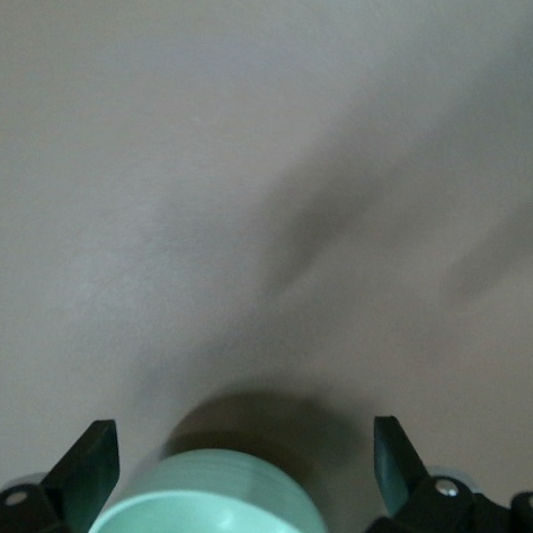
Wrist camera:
Aiming the tool tip at the mint-green bowl at (212, 490) without moving forward requires 0.018 m left and 0.047 m down.
From where the picture was taken, the mint-green bowl at (212, 490) is about 0.197 m away.
